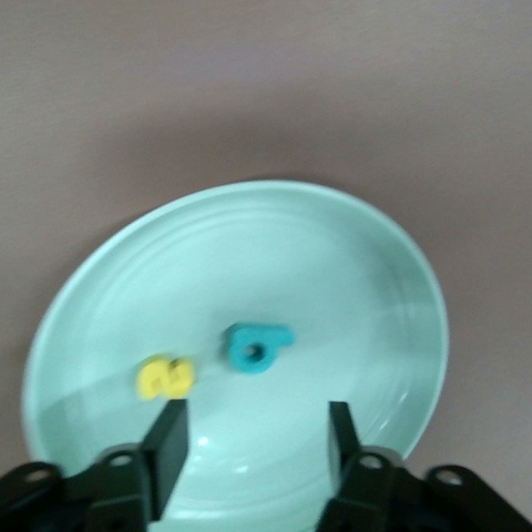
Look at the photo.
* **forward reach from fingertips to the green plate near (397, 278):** 2.4 inches
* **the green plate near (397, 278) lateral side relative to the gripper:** right
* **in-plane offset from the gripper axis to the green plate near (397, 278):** 2.6 inches to the right, then 1.9 inches up
